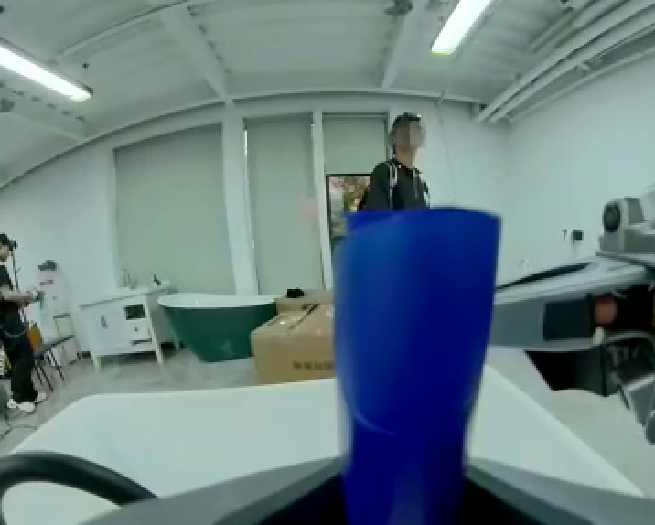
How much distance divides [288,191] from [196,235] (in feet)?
3.91

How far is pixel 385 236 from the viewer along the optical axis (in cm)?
6.9

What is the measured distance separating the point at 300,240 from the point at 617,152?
3260 mm

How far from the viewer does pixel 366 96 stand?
3.16 meters

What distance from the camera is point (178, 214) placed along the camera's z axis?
3381 millimetres

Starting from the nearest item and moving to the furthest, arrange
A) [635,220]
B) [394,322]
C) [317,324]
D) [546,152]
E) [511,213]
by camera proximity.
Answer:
[394,322], [635,220], [317,324], [546,152], [511,213]

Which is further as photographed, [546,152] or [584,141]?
[546,152]

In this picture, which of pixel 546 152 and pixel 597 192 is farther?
pixel 546 152

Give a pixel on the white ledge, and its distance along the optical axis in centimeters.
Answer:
[183,421], 74.8 centimeters

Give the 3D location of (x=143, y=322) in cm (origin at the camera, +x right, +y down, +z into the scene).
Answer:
(-198.2, 54.9, 280.2)

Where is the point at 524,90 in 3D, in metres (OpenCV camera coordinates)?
(1.820, -1.871, 2.224)

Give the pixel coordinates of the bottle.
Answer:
(410, 401)

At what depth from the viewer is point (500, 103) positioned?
2509 millimetres

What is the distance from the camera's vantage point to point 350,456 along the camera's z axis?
68mm

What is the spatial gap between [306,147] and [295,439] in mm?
3256

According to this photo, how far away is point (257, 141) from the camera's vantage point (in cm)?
334.3

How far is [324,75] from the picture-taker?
9.668ft

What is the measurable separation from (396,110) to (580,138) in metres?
2.03

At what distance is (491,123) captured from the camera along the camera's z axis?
10.083ft
